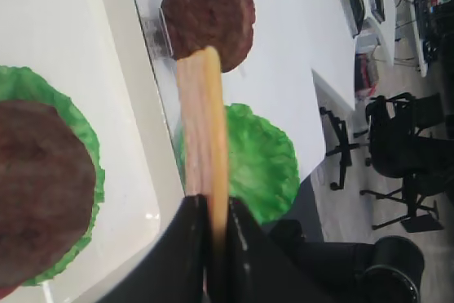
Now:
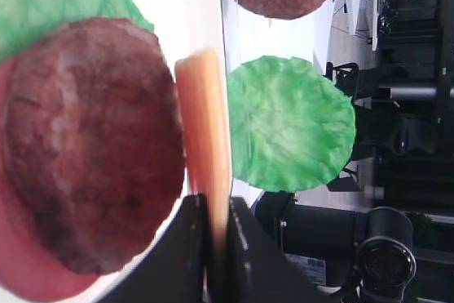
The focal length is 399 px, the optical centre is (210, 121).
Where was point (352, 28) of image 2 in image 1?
[389, 58]
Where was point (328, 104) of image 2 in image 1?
[270, 140]
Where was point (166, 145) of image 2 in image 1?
[68, 189]
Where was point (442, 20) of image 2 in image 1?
out of view
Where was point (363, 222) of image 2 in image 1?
[365, 252]
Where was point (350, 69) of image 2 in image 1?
[405, 100]
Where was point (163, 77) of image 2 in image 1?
[64, 137]
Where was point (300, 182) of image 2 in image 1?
[263, 215]
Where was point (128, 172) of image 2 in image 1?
[23, 211]
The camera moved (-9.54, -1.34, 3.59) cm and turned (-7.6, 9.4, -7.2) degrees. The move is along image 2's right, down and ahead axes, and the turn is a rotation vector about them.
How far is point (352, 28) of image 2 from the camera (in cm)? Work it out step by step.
Same point in image 1: (389, 58)
Lens distortion: small
Corrected for the turn = (389, 58) rotated by (7.6, -9.4, 7.2) degrees = (328, 26)
Parallax in x = 328 − 352 = -24 px
Pixels from centre = 328 − 210 = 118 px
Depth = (focal length × move right − pixels from centre × move ahead) ÷ parallax = (399 × (-9.54) − 118 × 3.59) ÷ (-24) = (-3806.46 − 423.62) ÷ (-24) = -4230.08 ÷ (-24) = 176.3 cm
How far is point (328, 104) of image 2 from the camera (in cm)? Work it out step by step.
Same point in image 1: (270, 140)
Lens distortion: small
Corrected for the turn = (270, 140) rotated by (7.6, -9.4, 7.2) degrees = (205, 90)
Parallax in x = 205 − 328 = -123 px
Pixels from centre = 205 − 210 = -5 px
Depth = (focal length × move right − pixels from centre × move ahead) ÷ parallax = (399 × (-9.54) − (-5) × 3.59) ÷ (-123) = (-3806.46 − (-17.95)) ÷ (-123) = -3788.51 ÷ (-123) = 30.8 cm
